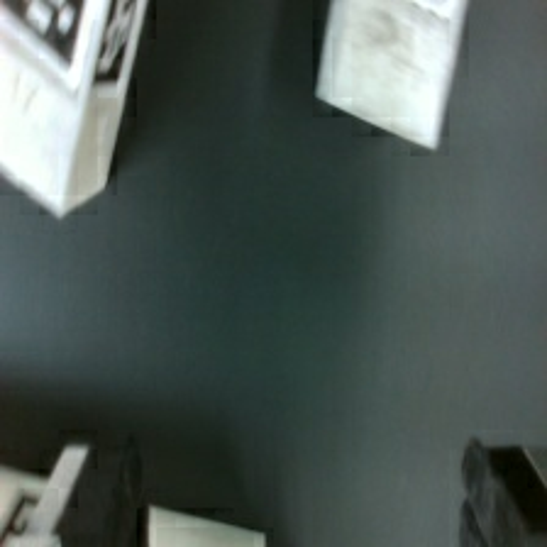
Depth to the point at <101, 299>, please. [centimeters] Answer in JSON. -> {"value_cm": 13.9}
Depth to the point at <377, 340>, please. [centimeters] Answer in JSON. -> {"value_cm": 14.4}
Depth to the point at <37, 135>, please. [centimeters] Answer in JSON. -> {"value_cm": 10.1}
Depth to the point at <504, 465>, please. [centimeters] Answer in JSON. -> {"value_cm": 7.5}
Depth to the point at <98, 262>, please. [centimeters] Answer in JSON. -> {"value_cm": 13.7}
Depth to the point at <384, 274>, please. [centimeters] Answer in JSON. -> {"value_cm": 14.1}
